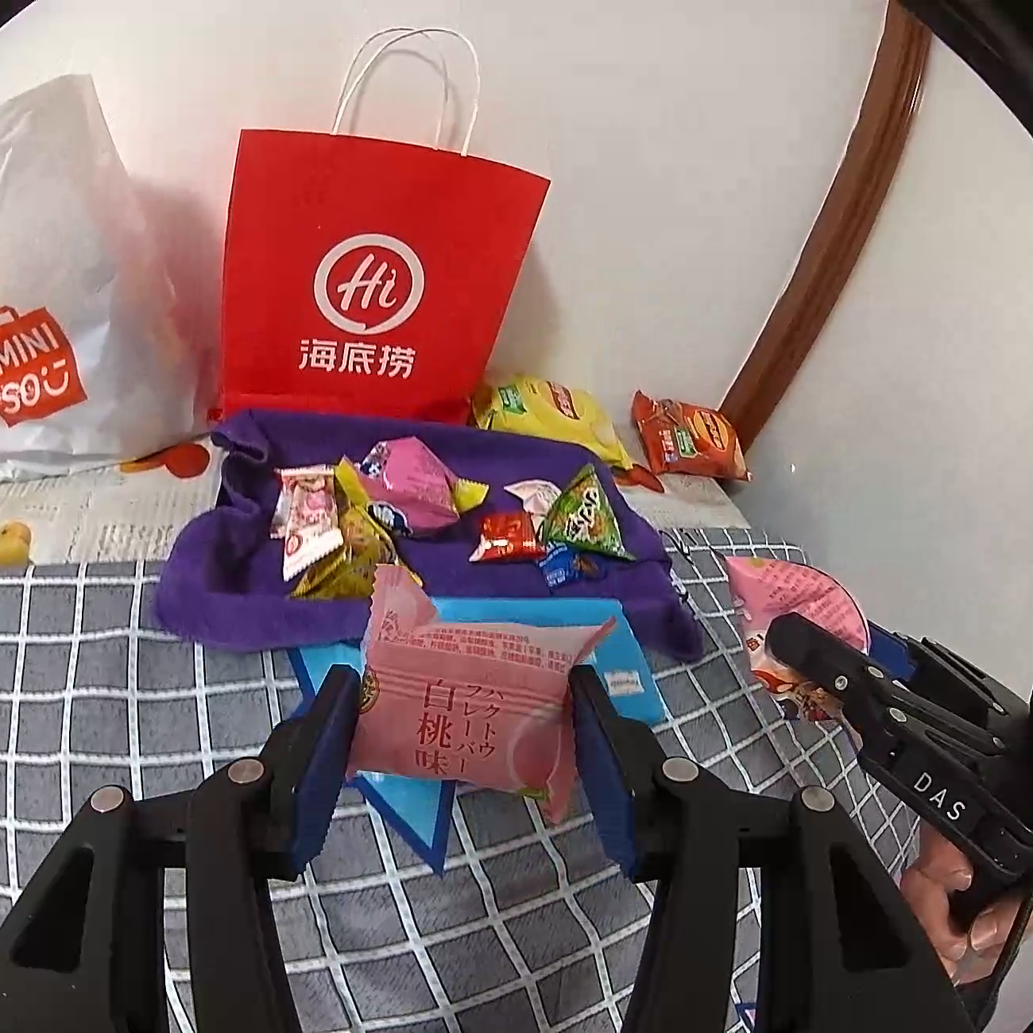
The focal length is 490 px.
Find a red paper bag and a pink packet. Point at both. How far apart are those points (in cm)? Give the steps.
Red paper bag: at (370, 267), depth ≈ 31.7 cm
Pink packet: at (458, 701), depth ≈ 10.0 cm
Offset across the image ≈ 25.4 cm
Depth offset = 31.7 − 10.0 = 21.7 cm
Total distance = √(offset across the image² + depth offset²) = √(25.4² + 21.7²) = 33.4 cm
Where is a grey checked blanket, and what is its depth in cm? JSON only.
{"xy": [74, 658], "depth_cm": 21.8}
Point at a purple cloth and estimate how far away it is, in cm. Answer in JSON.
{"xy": [224, 593], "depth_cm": 25.2}
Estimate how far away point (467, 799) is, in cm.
24.2
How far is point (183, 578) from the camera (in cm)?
24.8
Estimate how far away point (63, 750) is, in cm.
18.2
